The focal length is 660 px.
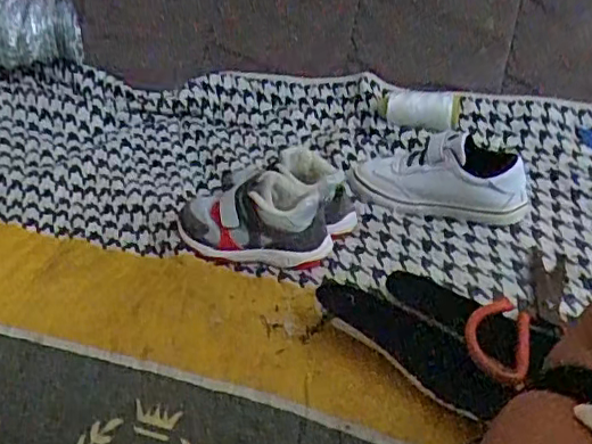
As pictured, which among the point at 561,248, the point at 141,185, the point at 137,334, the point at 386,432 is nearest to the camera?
the point at 386,432

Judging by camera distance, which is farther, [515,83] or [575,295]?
[515,83]

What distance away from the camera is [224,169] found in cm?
85.5

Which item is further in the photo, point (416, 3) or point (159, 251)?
point (416, 3)

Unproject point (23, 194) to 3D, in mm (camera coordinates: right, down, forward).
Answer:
(-320, -33, 774)

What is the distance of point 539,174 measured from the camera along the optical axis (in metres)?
0.794

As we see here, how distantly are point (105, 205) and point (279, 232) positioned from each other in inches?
10.04

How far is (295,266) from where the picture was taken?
0.630m

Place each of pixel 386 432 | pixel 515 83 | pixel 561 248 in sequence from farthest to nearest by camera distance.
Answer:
1. pixel 515 83
2. pixel 561 248
3. pixel 386 432

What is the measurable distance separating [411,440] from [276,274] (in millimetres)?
216

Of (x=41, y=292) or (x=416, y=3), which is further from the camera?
(x=416, y=3)

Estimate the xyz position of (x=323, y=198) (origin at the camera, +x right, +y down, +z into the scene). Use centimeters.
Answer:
(2.7, -2.3, 63.9)

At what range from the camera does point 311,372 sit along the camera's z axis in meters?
0.497

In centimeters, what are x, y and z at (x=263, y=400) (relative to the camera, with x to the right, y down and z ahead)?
(-2.4, 13.1, 48.3)

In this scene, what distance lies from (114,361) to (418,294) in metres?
0.255

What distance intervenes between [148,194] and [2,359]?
0.286m

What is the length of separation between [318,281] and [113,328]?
7.50 inches

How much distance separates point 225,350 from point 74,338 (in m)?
0.128

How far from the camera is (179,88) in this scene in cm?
100.6

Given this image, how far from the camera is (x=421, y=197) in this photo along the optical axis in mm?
712

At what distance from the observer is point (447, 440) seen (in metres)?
0.457

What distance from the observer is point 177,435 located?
1.559 ft

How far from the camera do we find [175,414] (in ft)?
1.586
